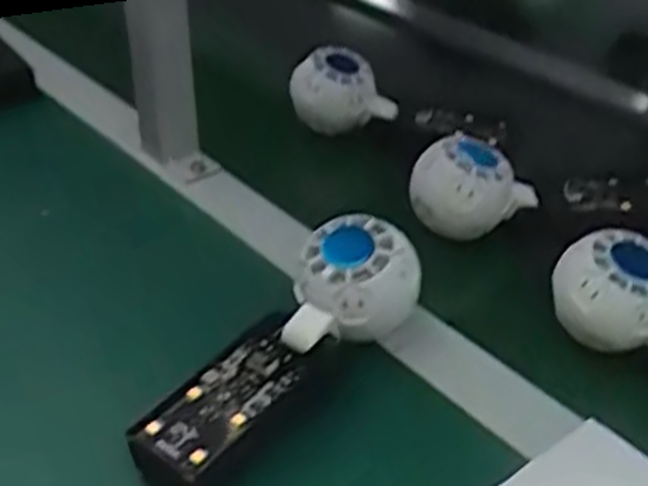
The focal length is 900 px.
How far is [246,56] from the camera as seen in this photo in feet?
2.225

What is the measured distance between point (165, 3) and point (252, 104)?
0.205 metres

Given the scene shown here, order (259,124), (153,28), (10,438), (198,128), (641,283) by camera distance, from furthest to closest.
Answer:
1. (259,124)
2. (10,438)
3. (198,128)
4. (153,28)
5. (641,283)

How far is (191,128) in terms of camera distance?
61.4 cm

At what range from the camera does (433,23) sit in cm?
73.6

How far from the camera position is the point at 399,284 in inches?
17.86

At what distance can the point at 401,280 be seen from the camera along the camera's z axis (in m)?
0.453

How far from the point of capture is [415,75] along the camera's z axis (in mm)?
730

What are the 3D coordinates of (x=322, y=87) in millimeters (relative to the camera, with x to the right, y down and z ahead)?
(-1, -117, 676)

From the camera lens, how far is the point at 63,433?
671 mm

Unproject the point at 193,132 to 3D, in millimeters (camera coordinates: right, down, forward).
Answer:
(-90, -76, 620)

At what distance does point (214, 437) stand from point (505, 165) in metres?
0.275

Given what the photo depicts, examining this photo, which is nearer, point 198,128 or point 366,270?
point 366,270

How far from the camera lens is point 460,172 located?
0.554 meters

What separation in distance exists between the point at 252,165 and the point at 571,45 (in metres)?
0.337

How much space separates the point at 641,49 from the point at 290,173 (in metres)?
0.485

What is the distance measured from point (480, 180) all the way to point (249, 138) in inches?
10.62

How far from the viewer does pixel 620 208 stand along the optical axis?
1.904ft

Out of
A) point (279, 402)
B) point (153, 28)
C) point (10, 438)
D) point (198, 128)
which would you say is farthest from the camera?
point (10, 438)

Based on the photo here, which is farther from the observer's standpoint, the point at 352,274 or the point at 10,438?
the point at 10,438

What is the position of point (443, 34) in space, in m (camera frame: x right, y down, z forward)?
(0.100, -0.175, 0.750)

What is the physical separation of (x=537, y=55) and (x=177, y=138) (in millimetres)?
392
